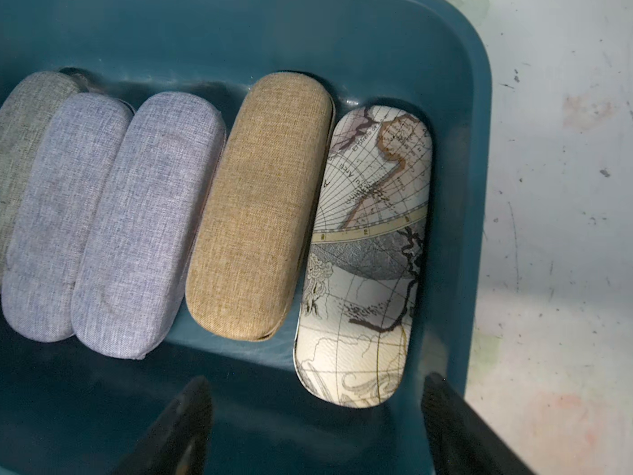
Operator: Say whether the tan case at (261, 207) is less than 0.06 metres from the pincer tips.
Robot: No.
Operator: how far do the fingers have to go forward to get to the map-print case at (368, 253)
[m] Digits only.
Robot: 0.074
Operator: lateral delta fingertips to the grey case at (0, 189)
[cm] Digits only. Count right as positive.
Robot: -21.7
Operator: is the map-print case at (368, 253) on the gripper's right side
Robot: Yes.
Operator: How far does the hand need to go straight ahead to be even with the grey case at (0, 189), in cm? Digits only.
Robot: 13.2
